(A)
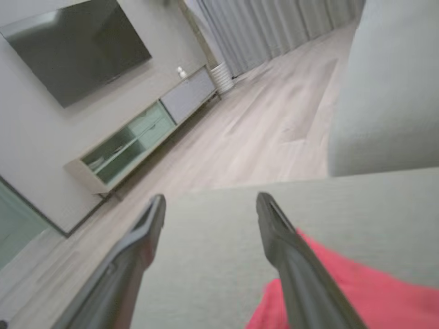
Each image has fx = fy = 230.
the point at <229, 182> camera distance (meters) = 1.23
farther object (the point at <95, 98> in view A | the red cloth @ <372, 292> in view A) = point at <95, 98> in view A
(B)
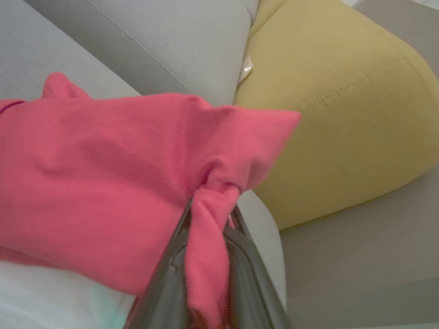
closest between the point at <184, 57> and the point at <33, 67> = point at <33, 67>
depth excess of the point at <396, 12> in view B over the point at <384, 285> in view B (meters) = 0.57
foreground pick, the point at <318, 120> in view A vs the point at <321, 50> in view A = point at <318, 120> in view A
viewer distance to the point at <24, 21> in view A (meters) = 1.78
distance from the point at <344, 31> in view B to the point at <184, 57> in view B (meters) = 0.35
